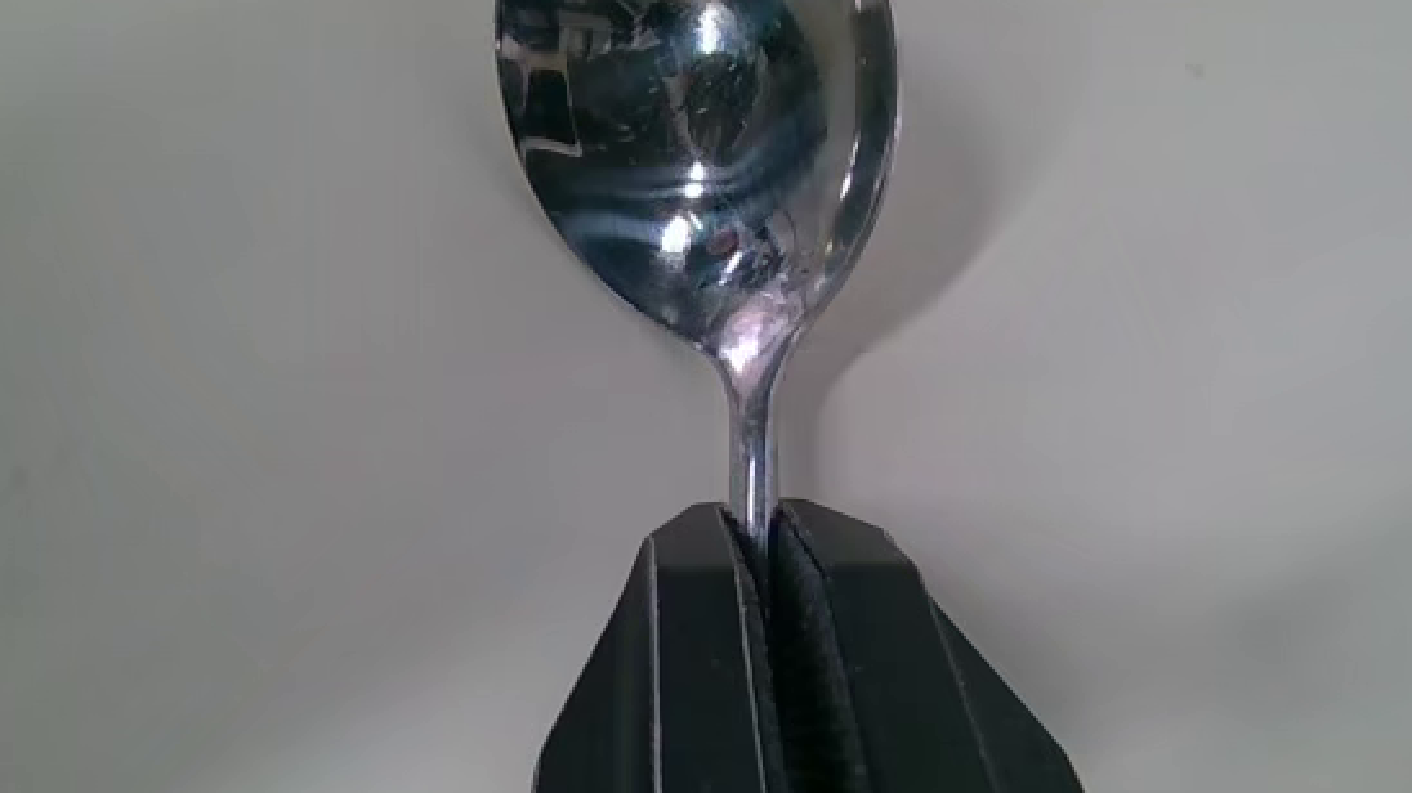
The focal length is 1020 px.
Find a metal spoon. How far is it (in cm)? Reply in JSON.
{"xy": [699, 106], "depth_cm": 10.0}
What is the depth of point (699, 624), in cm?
7.3
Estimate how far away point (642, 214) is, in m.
0.103
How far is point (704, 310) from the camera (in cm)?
10.2
